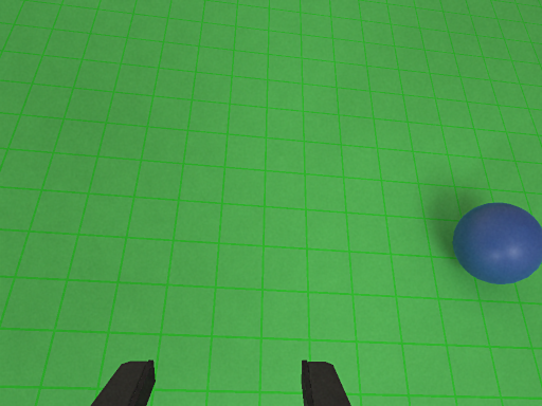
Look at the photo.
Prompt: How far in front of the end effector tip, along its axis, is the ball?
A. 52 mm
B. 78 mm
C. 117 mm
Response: B.

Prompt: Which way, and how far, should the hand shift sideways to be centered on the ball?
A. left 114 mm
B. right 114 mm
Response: B.

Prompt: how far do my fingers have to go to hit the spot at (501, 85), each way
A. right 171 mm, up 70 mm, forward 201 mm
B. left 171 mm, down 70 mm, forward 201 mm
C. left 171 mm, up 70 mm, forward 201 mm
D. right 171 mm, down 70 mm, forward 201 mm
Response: A.

